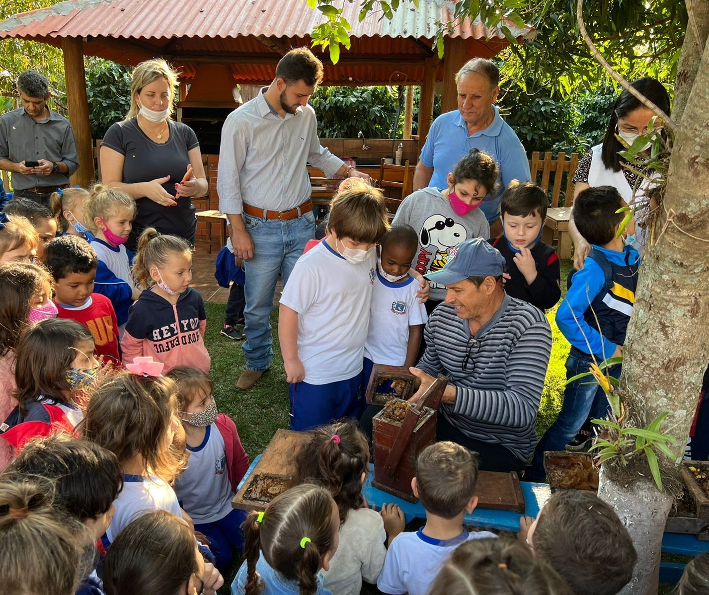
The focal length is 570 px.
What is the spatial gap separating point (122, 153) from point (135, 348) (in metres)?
1.61

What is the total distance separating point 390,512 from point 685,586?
1.18 meters

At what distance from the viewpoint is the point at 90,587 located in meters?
1.74

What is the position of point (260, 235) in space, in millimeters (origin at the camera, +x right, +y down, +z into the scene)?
(-682, -453, 4133)

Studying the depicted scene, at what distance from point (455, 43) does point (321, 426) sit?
200 inches

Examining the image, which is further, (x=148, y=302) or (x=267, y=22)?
(x=267, y=22)

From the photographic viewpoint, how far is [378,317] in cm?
341

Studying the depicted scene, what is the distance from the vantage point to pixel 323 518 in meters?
1.80

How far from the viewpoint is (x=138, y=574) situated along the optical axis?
158cm

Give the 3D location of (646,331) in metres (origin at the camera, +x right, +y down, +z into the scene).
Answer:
(0.93, 0.11, 1.82)

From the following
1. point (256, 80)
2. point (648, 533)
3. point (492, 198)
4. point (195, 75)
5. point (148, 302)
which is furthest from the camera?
point (256, 80)

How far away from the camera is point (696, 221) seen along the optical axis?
163 cm

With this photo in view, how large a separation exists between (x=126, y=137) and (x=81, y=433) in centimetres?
260

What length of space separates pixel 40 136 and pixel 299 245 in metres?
3.31

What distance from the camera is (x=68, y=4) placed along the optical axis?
7.22 metres

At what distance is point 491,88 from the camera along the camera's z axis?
382 centimetres

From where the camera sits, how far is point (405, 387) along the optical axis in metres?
2.89

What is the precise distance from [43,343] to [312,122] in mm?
2692

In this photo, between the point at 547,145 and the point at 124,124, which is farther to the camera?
the point at 547,145

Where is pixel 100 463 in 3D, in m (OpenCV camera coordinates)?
(-0.80, 0.52, 1.79)

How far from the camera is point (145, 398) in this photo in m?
2.16

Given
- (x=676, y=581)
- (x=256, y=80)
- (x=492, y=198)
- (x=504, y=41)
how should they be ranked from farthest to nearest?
(x=256, y=80) > (x=504, y=41) > (x=492, y=198) > (x=676, y=581)
